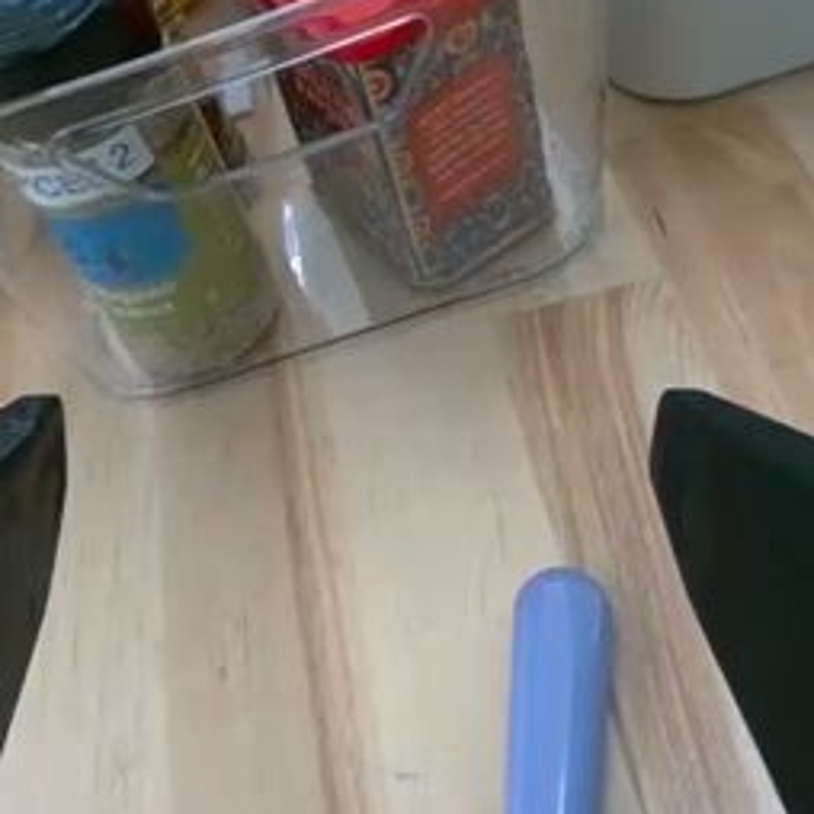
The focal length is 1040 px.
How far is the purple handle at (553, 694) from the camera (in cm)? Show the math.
Physical span ~ 1.7 cm
Edge pixels: (511, 691), (610, 698)
Apparent span = sqrt((610 - 511)**2 + (698 - 691)**2) = 99 px
Depth = focal length * physical span / apparent span = 1040 * 1.7 / 99 = 17.9 cm
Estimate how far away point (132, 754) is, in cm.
21.2
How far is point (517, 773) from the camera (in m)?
0.182
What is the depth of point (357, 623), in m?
0.215
